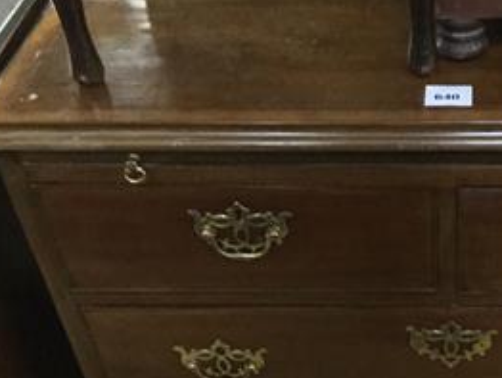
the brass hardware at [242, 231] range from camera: 4.3 feet
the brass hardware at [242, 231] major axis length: 0.3 feet
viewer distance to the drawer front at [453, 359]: 4.6 feet
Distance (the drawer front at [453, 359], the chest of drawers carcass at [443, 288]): 0.3 feet
